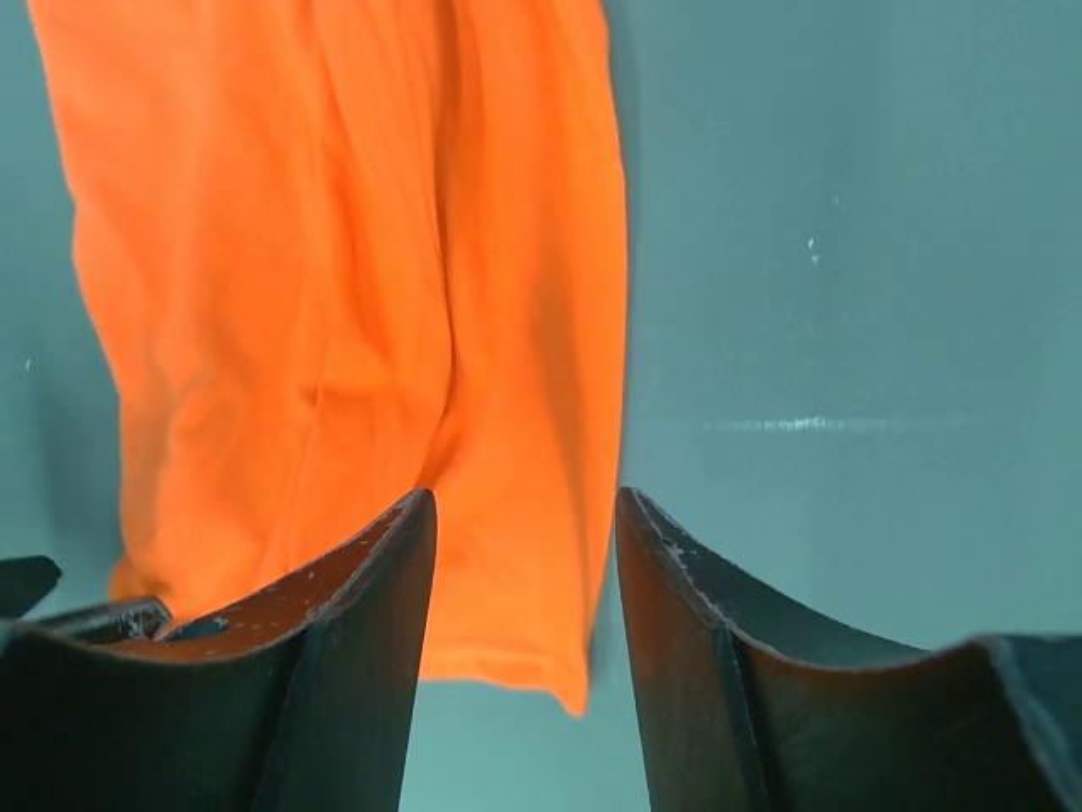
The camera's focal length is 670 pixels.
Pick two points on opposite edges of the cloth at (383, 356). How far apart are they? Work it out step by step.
True size ≈ 18.9 cm
Edge pixels: (107, 356), (622, 356)
Size in pixels = 622 - 107 = 515 px
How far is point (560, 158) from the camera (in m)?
0.209
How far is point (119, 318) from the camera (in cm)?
23.8
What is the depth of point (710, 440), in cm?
23.3
